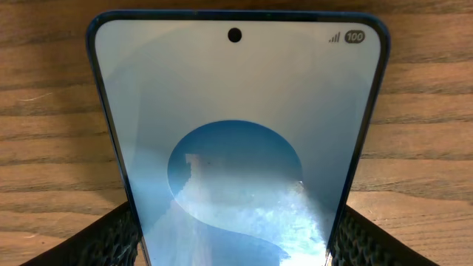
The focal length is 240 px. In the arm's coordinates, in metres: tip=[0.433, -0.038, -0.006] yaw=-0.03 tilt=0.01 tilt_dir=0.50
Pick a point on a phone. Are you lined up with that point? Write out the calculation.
Phone: pixel (239, 89)
Where the gripper would land: (236, 218)
Offset right in the image ≈ 0.000 m
Offset up in the image ≈ 0.054 m
Image right, in the arm's axes = (cos(yaw), sin(yaw)) = (cos(-0.03), sin(-0.03)) = (1.000, -0.030)
Image up, in the arm's axes = (-sin(yaw), cos(yaw)) = (0.030, 1.000)
Move = offset right × image right + offset up × image up = 0.000 × (1.000, -0.030) + 0.054 × (0.030, 1.000) = (0.002, 0.054) m
Target = tip + move = (0.433, -0.038) + (0.002, 0.054) = (0.435, 0.016) m
Distance to move = √(0.002² + 0.054²) = 0.054 m
Lined up (within 0.02 m)? 0.054 ≥ 0.02, so no
